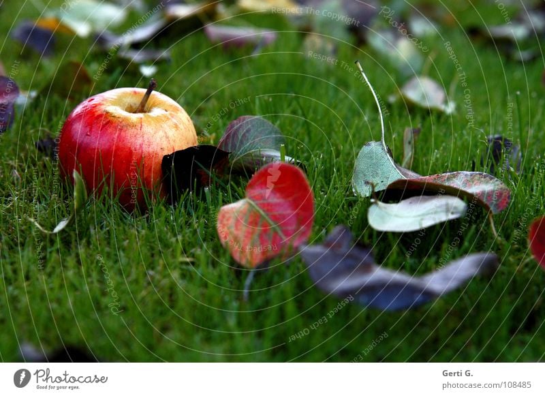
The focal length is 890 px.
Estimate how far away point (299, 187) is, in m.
0.402
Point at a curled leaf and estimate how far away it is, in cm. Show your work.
Position in the image: (380, 281)
Edge pixels: (306, 265), (494, 269)
Size in the image = sqrt((494 - 306)^2 + (269 - 265)^2) = 188 px
Physical size ≈ 8.0 cm
Distance from the camera = focal length * physical size / size in the image = 890 * 8.0 / 188 = 37.9 cm
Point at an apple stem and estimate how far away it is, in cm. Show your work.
Position in the image: (146, 96)
Edge pixels: (138, 112), (154, 79)
Size in the image = sqrt((154 - 138)^2 + (112 - 79)^2) = 37 px
Physical size ≈ 1.9 cm
Distance from the camera = focal length * physical size / size in the image = 890 * 1.9 / 37 = 45.7 cm
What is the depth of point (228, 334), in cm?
38.0
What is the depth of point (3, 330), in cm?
37.8
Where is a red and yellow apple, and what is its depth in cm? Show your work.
Position in the image: (124, 142)
Edge pixels: (60, 165), (189, 118)
Size in the image = sqrt((189 - 60)^2 + (165 - 118)^2) = 137 px
Physical size ≈ 6.9 cm
Distance from the camera = focal length * physical size / size in the image = 890 * 6.9 / 137 = 44.8 cm
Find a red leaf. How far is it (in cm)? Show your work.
Position in the image: (460, 187)
Edge pixels: (392, 183), (510, 193)
Size in the image = sqrt((510 - 392)^2 + (193 - 183)^2) = 118 px
Physical size ≈ 5.7 cm
Distance from the camera = focal length * physical size / size in the image = 890 * 5.7 / 118 = 43.0 cm
